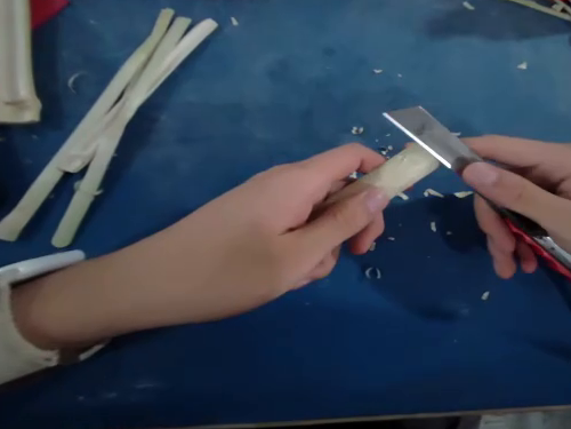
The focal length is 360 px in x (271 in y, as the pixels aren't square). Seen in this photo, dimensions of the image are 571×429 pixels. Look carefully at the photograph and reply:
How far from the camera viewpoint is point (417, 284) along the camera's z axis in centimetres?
21.7

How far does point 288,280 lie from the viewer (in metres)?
0.159

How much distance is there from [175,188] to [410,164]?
14.5 centimetres

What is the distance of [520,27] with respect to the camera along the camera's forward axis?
0.844 feet

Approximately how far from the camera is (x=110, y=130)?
244 mm

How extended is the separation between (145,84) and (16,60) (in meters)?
0.078

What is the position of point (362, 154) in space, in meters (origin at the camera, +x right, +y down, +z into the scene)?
(0.040, -0.040, 0.175)

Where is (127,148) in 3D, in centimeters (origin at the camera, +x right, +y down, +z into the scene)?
(-9.6, -5.7, 24.5)

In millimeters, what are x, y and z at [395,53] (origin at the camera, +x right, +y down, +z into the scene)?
(87, -170, 252)

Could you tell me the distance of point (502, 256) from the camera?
0.620 ft

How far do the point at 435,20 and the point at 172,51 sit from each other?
216 mm

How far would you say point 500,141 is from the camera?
16.0 centimetres

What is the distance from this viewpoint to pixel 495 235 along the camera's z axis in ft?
0.607

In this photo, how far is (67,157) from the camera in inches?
9.50

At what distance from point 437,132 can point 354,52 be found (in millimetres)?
144

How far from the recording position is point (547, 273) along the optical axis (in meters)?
0.216

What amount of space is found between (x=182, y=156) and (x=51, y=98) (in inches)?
3.83
